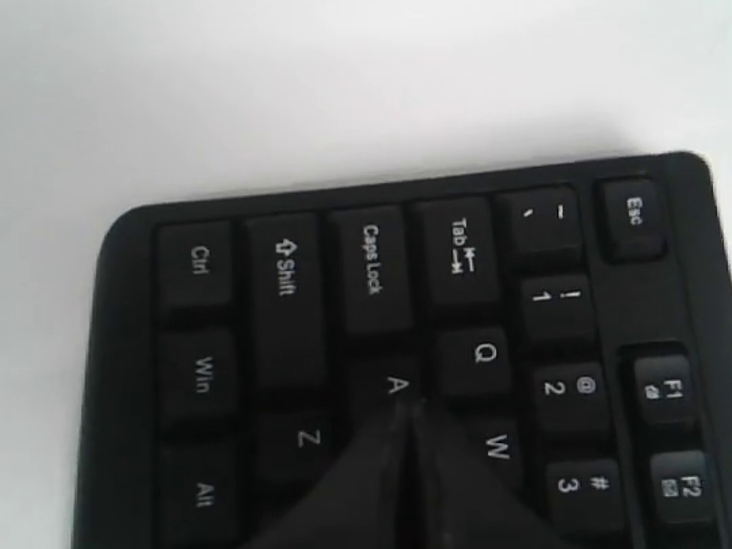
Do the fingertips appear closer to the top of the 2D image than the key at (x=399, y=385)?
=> no
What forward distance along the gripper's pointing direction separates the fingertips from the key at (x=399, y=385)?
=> 0.022 metres
